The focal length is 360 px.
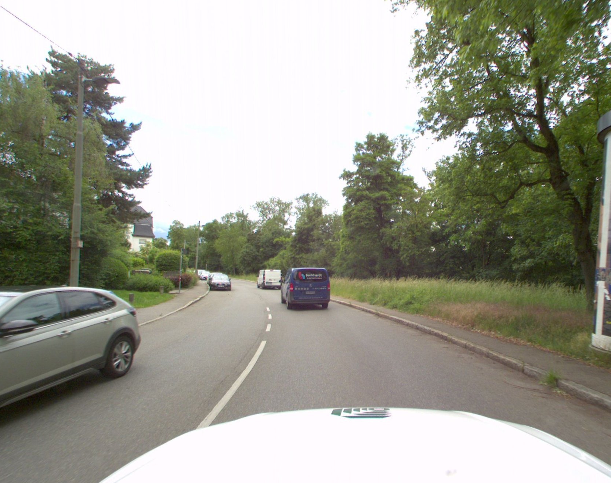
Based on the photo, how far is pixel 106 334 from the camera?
5730 millimetres

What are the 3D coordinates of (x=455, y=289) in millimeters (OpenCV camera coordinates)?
(5834, 1837, 12968)

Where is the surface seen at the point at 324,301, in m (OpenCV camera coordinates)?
(0.90, 2.54, 15.08)

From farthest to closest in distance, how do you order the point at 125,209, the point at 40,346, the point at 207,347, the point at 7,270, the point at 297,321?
the point at 125,209 → the point at 7,270 → the point at 297,321 → the point at 207,347 → the point at 40,346

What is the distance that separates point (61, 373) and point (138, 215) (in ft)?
99.0

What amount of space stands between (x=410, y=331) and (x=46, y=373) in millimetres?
7468

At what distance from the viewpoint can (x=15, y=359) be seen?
13.9ft

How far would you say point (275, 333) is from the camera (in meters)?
9.66

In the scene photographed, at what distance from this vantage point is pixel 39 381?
15.0ft

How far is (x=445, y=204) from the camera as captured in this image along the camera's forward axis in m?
13.5

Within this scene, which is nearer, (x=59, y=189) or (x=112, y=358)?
(x=112, y=358)

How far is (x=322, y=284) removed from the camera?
15228mm

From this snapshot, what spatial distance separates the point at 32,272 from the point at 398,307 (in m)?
17.3

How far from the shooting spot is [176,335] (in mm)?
10098

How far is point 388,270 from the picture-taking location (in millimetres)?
31190

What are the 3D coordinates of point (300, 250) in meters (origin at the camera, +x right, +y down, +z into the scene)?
(-0.31, 1.30, 48.60)

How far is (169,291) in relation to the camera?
23919 mm

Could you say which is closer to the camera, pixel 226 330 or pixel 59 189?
pixel 226 330

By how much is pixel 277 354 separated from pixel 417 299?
809 cm

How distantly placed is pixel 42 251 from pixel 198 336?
14.4 meters

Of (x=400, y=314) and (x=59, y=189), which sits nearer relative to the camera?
(x=400, y=314)

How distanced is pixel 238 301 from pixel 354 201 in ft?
49.8

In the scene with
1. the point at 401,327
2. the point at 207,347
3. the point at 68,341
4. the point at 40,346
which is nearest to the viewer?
the point at 40,346
